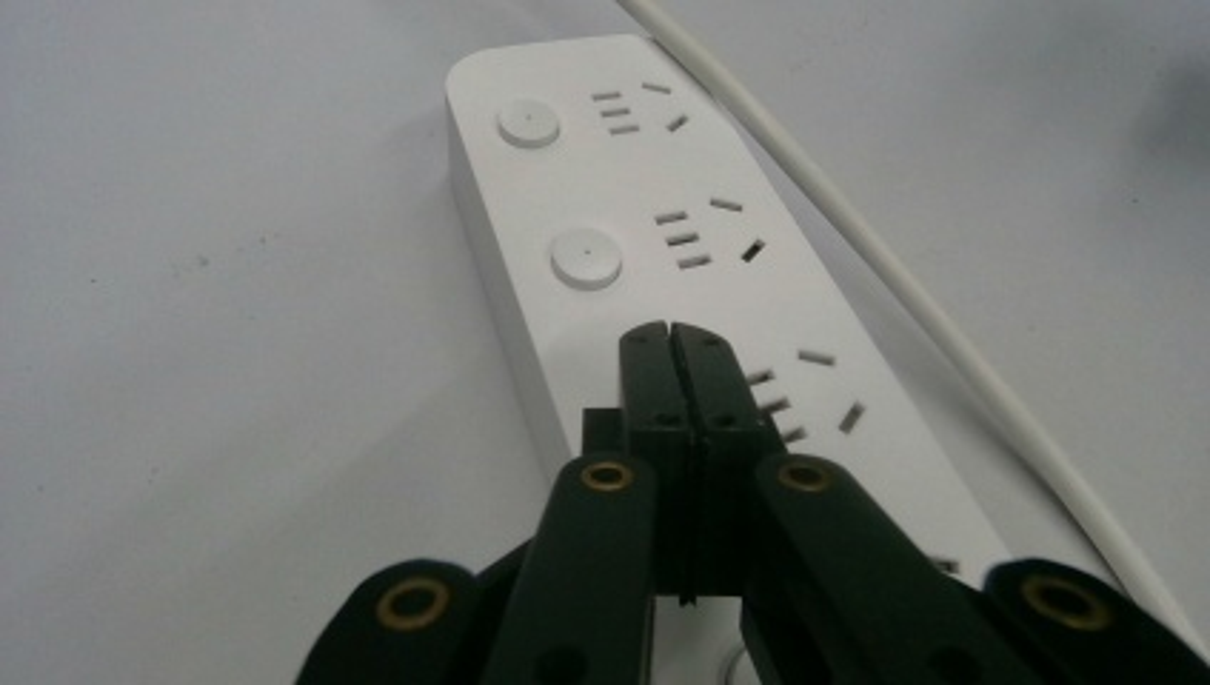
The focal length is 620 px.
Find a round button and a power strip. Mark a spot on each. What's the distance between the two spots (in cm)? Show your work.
Round button: at (586, 255), depth ≈ 12.7 cm
Power strip: at (632, 229), depth ≈ 13.5 cm
Offset in the image plane ≈ 1.2 cm
Depth offset = 13.5 - 12.7 = 0.8 cm
Distance = sqrt(offset in the image plane^2 + depth offset^2) = sqrt(1.2^2 + 0.8^2) = 1.4 cm
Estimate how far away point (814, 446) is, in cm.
11.3
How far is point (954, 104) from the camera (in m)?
0.223
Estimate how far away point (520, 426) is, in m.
0.140
